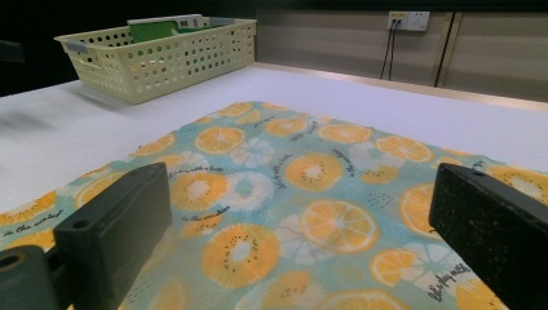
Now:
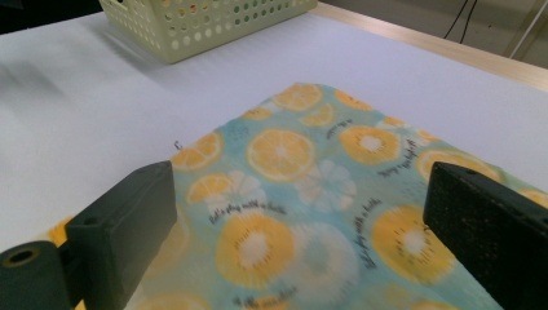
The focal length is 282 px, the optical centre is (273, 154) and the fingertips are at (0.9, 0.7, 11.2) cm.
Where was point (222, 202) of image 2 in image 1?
[175, 169]
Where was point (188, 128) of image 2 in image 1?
[149, 137]
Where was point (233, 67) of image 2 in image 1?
[186, 101]
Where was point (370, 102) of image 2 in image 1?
[288, 106]
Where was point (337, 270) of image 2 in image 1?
[259, 193]
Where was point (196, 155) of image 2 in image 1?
[155, 146]
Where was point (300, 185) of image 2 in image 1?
[234, 154]
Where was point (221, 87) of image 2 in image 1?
[176, 112]
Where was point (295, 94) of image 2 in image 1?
[232, 108]
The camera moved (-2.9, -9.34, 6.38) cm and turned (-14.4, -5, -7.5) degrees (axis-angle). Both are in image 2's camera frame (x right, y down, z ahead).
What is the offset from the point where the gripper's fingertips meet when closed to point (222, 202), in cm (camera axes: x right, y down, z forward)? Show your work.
In image 1: (175, 169)
Lens distortion: small
With the camera's turn undone = (175, 169) rotated by (14.4, 5, 7.5) degrees = (203, 87)
Disparity in y = 87 − 202 = -115 px
Pixels from centre = 87 − 154 = -67 px
Depth = (focal length × move down − pixels from centre × move ahead) ÷ disparity = (282 × (-9.34) − (-67) × 6.38) ÷ (-115) = (-2633.88 − (-427.46)) ÷ (-115) = -2206.42 ÷ (-115) = 19.2 cm
Right of the camera = (x − centre x) × depth ÷ focal length = (222 − 273) × 19.2 ÷ 282 = -3.5 cm
Down from the camera = (y − centre y) × depth ÷ focal length = (202 − 154) × 19.2 ÷ 282 = 3.3 cm
Offset = (right, down, depth) − fingertips = (-3.5, 3.3, 19.2) − (0.9, 0.7, 11.2) = (-4.4, 2.6, 8.0) cm
Between the fingers? no
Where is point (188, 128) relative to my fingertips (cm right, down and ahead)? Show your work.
In image 1: (149, 137)
Lens distortion: small
With the camera's turn undone = (149, 137) rotated by (14.4, 5, 7.5) degrees = (180, 50)
Disparity in y = 50 − 128 = -78 px
Pixels from centre = 50 − 154 = -104 px
Depth = (focal length × move down − pixels from centre × move ahead) ÷ disparity = (282 × (-9.34) − (-104) × 6.38) ÷ (-78) = (-2633.88 − (-663.52)) ÷ (-78) = -1970.36 ÷ (-78) = 25.3 cm
Right of the camera = (x − centre x) × depth ÷ focal length = (188 − 273) × 25.3 ÷ 282 = -7.6 cm
Down from the camera = (y − centre y) × depth ÷ focal length = (128 − 154) × 25.3 ÷ 282 = -2.3 cm
Offset = (right, down, depth) − fingertips = (-7.6, -2.3, 25.3) − (0.9, 0.7, 11.2) = (-8.5, -3.0, 14.1) cm
Between the fingers? no
